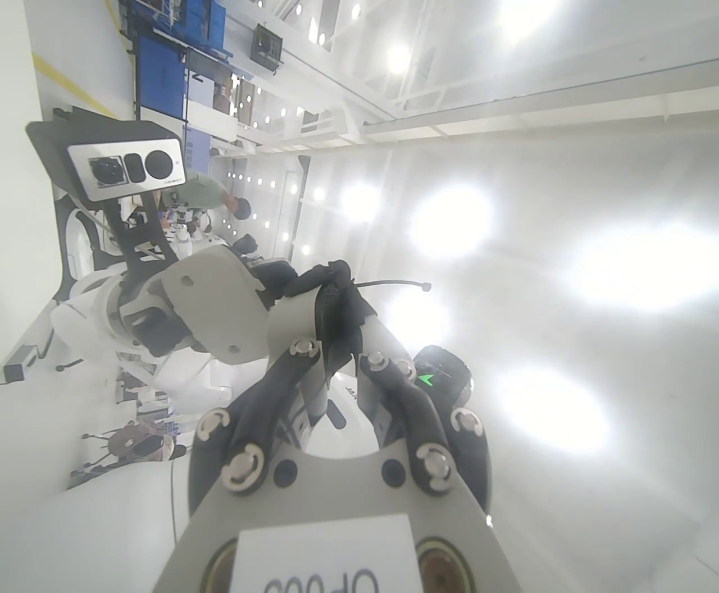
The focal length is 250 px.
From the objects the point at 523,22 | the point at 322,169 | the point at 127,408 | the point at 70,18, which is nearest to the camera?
the point at 70,18

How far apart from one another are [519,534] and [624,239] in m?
3.835

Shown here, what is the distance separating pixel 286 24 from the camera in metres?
3.844

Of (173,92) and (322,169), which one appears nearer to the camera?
(173,92)

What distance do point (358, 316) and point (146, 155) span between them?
16.3 centimetres

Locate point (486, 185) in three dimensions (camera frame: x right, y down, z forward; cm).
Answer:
(191.4, -149.4, 341.8)

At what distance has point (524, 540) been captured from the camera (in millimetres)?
3276

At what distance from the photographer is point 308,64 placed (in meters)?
4.198

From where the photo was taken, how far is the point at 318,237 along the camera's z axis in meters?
5.945

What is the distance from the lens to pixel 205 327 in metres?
0.153

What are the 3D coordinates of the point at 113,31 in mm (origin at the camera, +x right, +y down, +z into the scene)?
(-3015, -3404, 3241)

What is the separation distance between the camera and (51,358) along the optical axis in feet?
7.598

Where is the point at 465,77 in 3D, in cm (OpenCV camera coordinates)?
(160.1, -291.2, 335.7)

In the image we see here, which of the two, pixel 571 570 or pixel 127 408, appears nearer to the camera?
pixel 571 570

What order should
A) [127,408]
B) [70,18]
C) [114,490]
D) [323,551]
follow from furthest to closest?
1. [127,408]
2. [70,18]
3. [114,490]
4. [323,551]

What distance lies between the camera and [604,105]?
238.0 cm

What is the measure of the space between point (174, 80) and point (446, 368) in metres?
5.948

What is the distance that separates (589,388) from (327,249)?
4815 millimetres

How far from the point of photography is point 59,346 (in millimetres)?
2421

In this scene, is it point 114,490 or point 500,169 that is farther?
point 500,169

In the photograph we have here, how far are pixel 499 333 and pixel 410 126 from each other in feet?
11.176

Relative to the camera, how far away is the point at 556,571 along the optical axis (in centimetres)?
304.0

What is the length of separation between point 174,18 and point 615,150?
5.839 m
